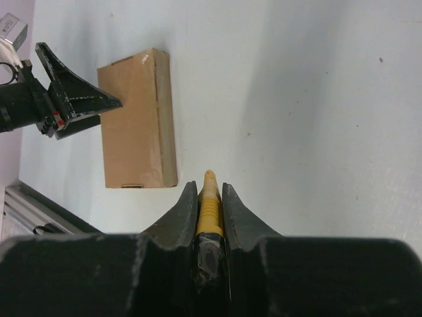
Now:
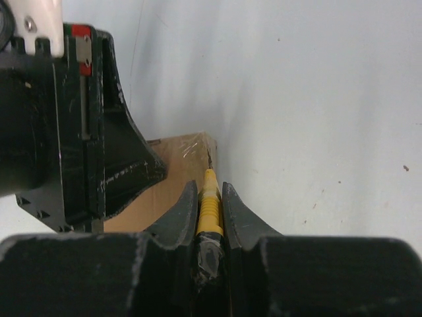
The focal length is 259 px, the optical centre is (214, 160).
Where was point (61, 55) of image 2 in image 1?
moved
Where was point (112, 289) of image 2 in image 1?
on the gripper
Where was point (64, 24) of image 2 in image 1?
moved
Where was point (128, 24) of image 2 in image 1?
out of view
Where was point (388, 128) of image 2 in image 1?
[373, 30]
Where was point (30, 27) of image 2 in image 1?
out of view
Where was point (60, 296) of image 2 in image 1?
on the gripper
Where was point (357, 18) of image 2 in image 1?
out of view
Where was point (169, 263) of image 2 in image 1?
on the gripper
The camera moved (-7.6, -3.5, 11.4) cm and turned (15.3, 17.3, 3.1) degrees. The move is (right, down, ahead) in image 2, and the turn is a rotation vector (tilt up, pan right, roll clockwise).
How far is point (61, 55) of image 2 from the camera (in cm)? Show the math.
Same point in image 1: it moved, so can't triangulate
Depth by eye ≈ 10.0 cm
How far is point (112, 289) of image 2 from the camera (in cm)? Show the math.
Same point in image 1: it moves with the camera, so can't triangulate
Depth by eye ≈ 3.1 cm
